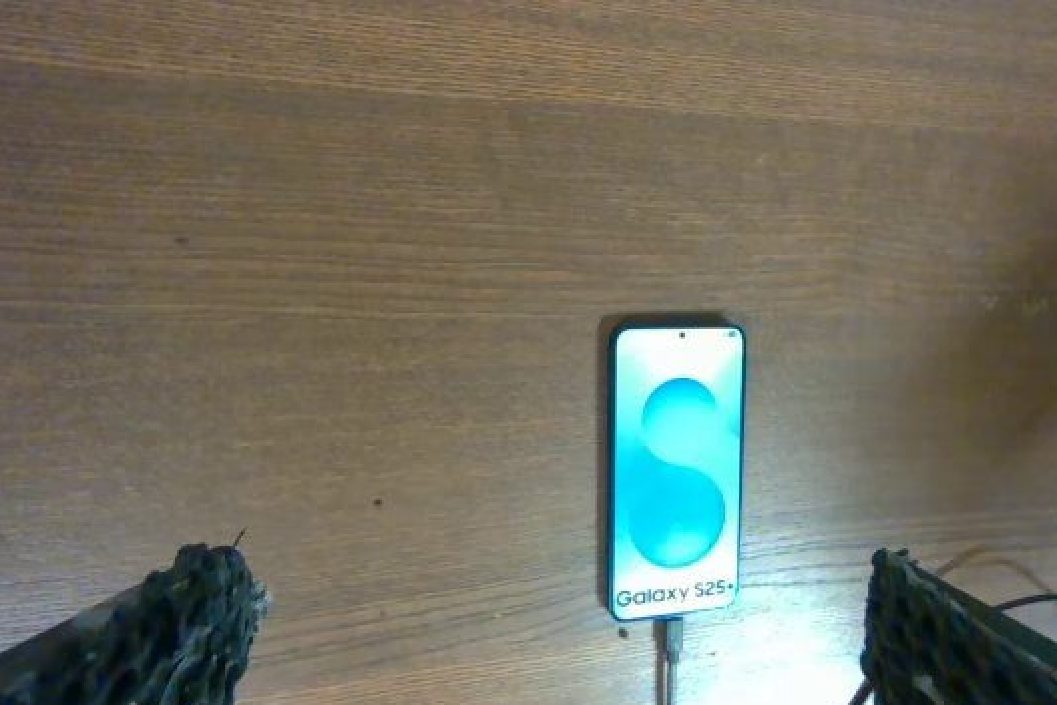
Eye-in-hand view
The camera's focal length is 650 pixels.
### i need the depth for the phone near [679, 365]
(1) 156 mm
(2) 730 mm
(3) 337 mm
(3)

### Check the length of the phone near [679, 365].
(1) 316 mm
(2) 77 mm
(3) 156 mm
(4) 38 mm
(3)

